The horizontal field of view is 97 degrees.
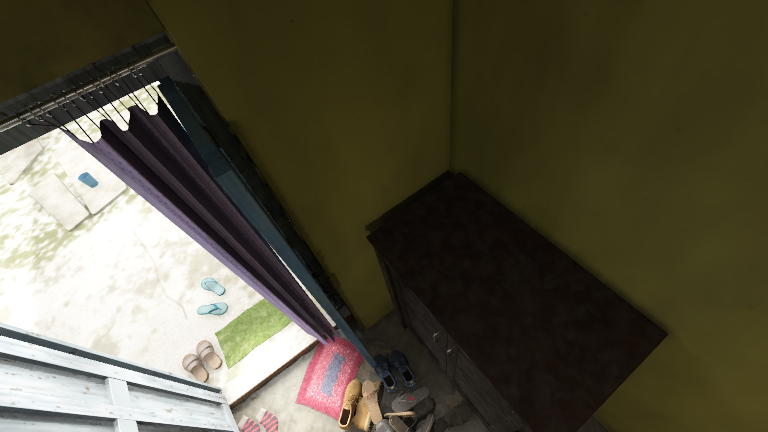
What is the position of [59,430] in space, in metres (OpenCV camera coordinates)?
(-1.055, 0.697, 1.117)

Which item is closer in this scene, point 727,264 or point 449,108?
point 727,264

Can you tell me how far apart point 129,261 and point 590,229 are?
359.9 cm

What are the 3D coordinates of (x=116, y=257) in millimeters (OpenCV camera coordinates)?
(-2460, 382, 3159)

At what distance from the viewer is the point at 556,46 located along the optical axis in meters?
0.890

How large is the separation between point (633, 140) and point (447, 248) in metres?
0.735

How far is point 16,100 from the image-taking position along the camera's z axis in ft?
2.633

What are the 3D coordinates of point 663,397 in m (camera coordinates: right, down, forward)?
(1.101, 0.715, 1.353)

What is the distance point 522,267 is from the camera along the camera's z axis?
1.321m

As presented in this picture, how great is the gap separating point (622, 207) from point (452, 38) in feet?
2.525

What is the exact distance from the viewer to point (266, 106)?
937mm

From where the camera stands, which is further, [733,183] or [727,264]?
[727,264]

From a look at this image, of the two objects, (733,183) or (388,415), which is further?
(388,415)

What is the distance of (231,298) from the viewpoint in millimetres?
2750

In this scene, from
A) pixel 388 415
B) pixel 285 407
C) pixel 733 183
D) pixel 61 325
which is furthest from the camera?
pixel 61 325

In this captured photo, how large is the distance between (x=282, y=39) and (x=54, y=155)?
16.649 ft

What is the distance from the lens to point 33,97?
0.817 metres

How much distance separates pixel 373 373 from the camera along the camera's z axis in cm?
228.2

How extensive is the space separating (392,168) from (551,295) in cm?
77.7

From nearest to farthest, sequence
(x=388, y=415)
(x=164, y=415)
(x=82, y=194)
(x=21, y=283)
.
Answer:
1. (x=164, y=415)
2. (x=388, y=415)
3. (x=21, y=283)
4. (x=82, y=194)

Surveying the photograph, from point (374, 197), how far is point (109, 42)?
100.1 cm

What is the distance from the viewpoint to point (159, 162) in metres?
0.896

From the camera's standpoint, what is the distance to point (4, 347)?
1110 mm
